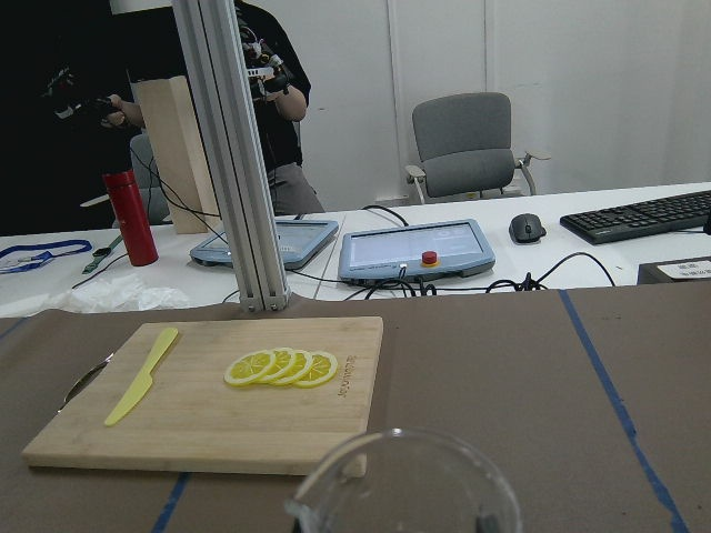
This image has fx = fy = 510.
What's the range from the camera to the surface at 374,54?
approx. 235.8 cm

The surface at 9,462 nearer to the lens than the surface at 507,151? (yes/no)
yes

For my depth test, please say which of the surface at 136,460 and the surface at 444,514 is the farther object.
the surface at 136,460

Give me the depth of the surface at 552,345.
approx. 57.6 cm

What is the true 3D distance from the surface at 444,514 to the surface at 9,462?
approx. 43.0 cm

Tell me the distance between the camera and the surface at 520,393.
approx. 51.1 cm

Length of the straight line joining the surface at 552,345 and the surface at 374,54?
approx. 207.6 cm

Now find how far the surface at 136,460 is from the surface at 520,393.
approx. 37.1 cm

